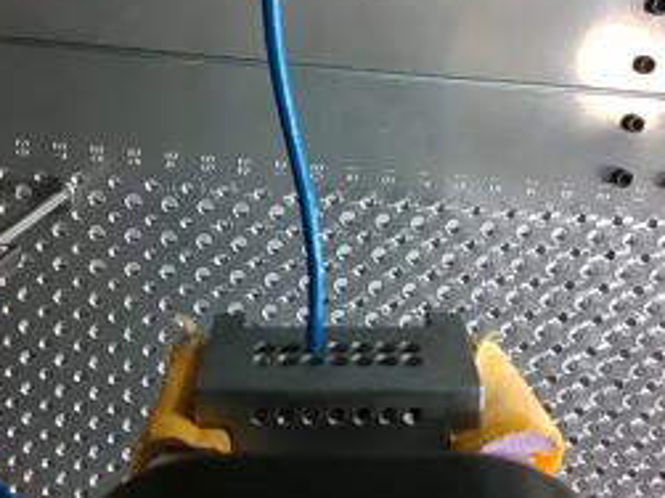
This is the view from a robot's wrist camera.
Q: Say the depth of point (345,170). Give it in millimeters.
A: about 440 mm
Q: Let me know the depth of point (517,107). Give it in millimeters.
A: about 431 mm
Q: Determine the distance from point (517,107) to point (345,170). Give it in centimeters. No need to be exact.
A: about 10 cm
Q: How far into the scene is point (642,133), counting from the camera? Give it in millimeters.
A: about 436 mm
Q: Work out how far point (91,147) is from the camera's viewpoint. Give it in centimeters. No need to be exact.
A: about 43 cm
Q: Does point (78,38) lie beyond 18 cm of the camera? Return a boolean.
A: true
